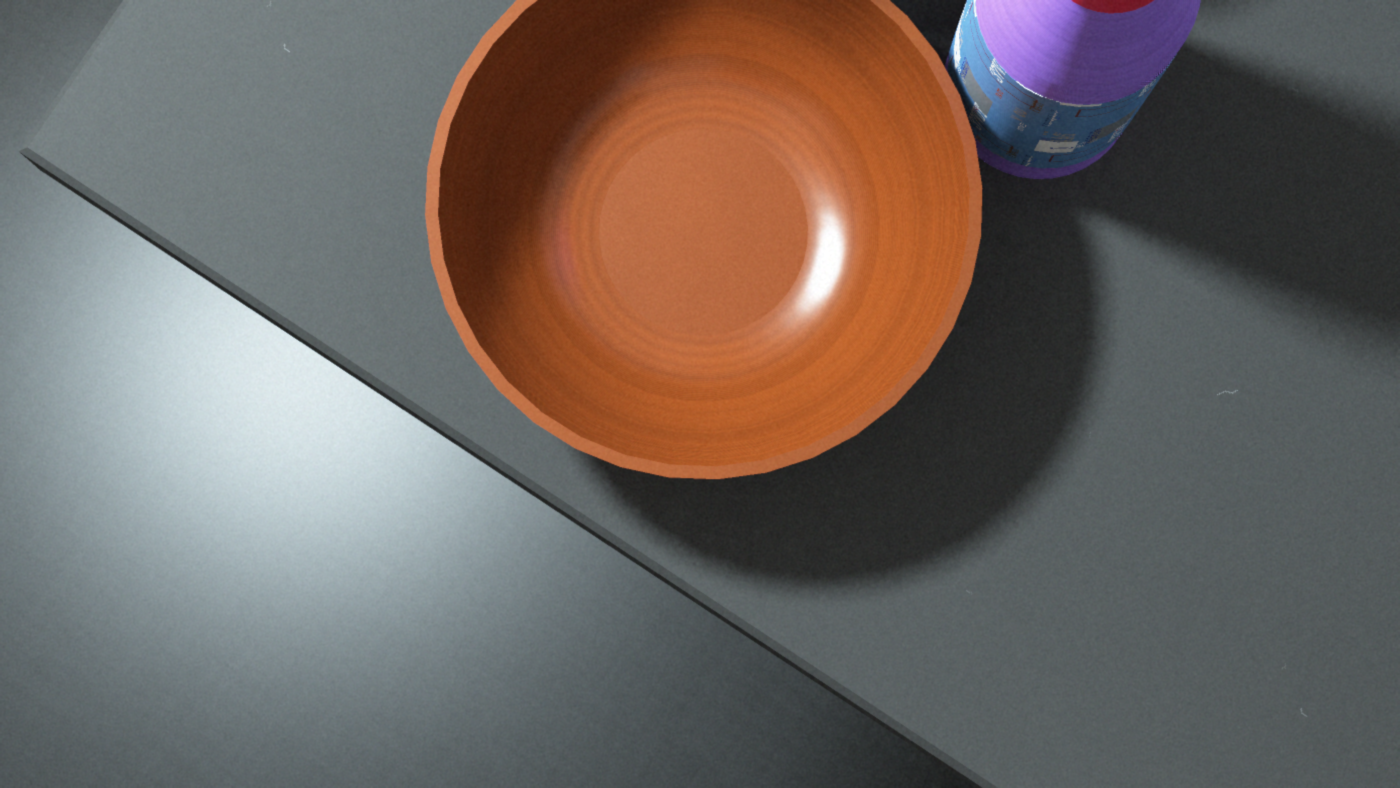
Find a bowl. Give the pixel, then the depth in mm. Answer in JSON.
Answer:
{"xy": [703, 223], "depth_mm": 779}

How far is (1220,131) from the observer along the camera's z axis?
0.786 m

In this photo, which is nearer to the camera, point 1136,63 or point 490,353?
point 1136,63

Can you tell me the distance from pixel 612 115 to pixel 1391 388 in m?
0.205

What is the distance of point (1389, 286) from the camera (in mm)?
782

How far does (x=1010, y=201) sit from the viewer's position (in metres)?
0.784

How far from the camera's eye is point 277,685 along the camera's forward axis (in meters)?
1.512

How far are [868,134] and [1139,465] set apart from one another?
106 mm

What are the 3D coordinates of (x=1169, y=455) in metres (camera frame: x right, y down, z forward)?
(0.116, 0.015, 0.777)

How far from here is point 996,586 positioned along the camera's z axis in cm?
77.3

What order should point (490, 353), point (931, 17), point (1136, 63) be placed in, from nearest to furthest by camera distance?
point (1136, 63)
point (490, 353)
point (931, 17)

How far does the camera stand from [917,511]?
2.543ft

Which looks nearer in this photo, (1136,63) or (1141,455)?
(1136,63)

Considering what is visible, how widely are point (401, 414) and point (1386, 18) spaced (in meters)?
0.810

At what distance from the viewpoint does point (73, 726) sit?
1.509 m

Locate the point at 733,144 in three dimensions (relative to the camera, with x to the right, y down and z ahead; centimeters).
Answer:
(0.8, -6.2, 78.1)

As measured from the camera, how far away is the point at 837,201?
779mm
